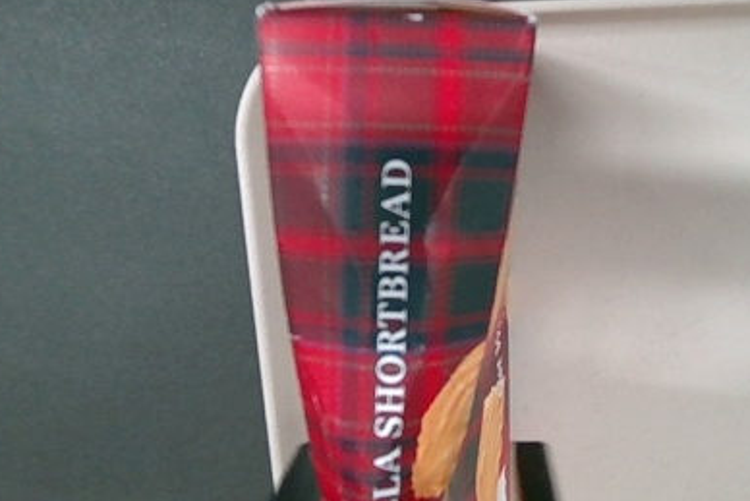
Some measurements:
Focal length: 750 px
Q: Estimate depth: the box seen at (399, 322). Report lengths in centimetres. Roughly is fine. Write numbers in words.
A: Ten centimetres.
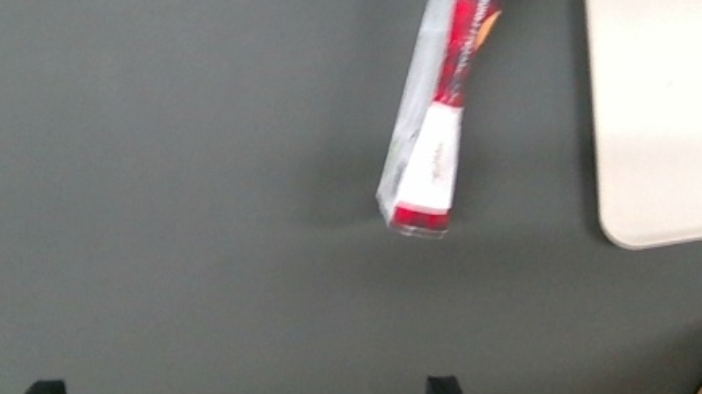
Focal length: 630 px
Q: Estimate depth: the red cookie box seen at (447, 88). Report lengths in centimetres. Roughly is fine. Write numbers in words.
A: Forty-one centimetres.
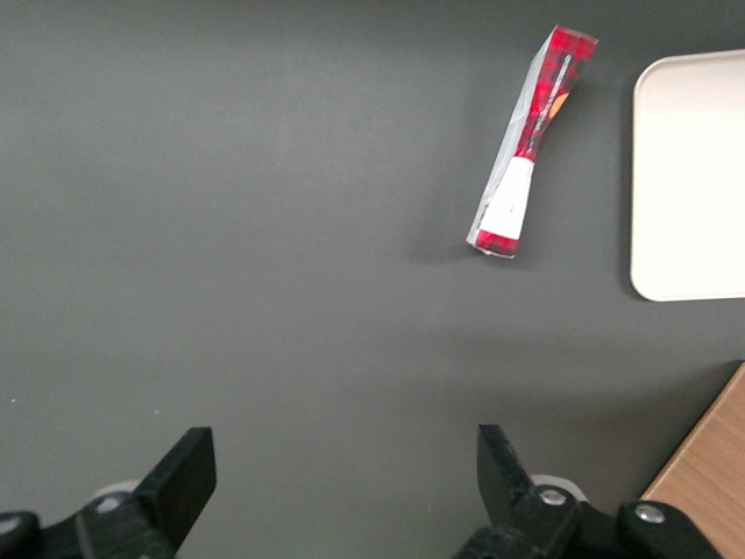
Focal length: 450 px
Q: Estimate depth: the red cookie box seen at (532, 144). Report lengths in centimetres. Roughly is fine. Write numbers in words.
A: Forty-one centimetres.
